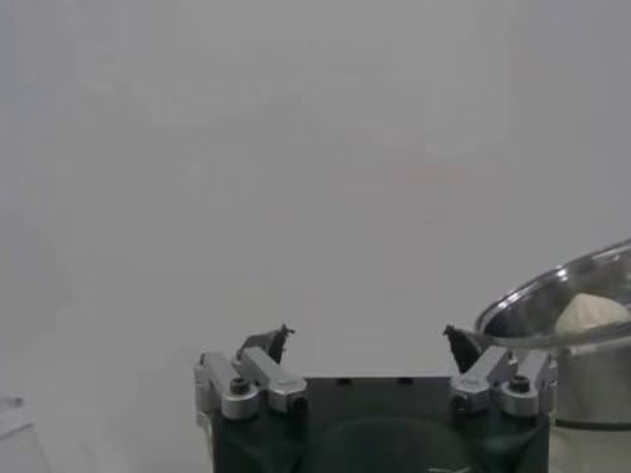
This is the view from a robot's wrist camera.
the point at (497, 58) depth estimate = 0.688 m
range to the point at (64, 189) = 0.657 m
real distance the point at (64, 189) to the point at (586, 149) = 0.836 m
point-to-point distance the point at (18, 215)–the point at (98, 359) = 0.244 m
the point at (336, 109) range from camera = 0.685 m
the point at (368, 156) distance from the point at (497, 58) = 0.277 m
